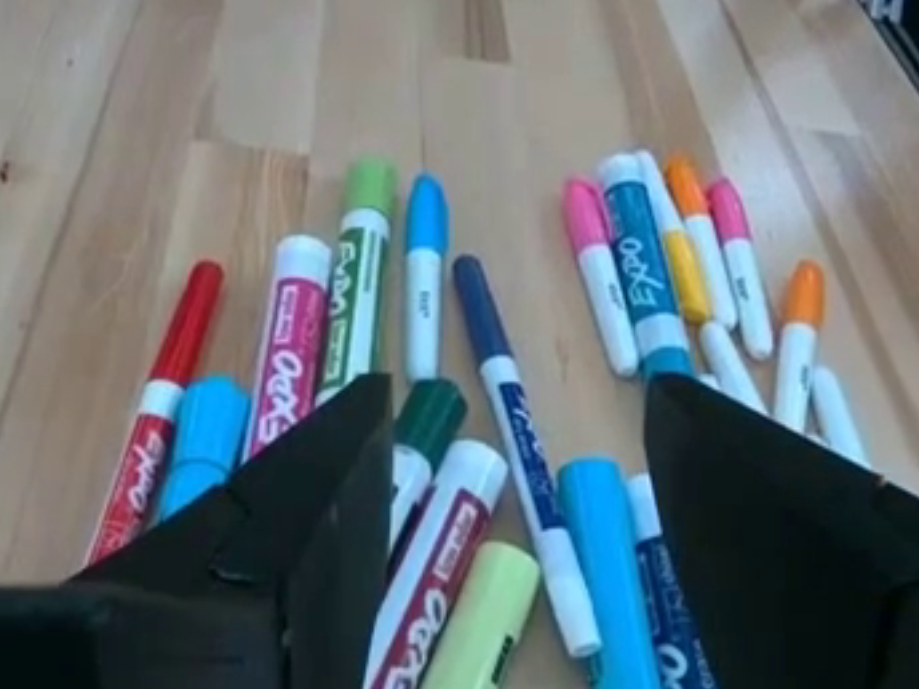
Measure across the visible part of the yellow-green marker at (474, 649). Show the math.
Real span ≈ 1.7 cm
Edges: (441, 635), (508, 663)
Apparent span = √((508 − 441)² + (663 − 635)²) = 73 px
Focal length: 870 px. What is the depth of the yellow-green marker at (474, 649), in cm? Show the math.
Distance = focal length × real span / apparent span = 870 × 1.7 / 73 = 20.3 cm
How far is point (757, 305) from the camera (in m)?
0.31
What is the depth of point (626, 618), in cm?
21.7
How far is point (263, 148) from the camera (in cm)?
32.8
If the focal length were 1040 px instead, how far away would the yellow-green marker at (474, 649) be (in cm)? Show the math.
Distance = focal length × real span / apparent span = 1040 × 1.7 / 73 = 24.2 cm
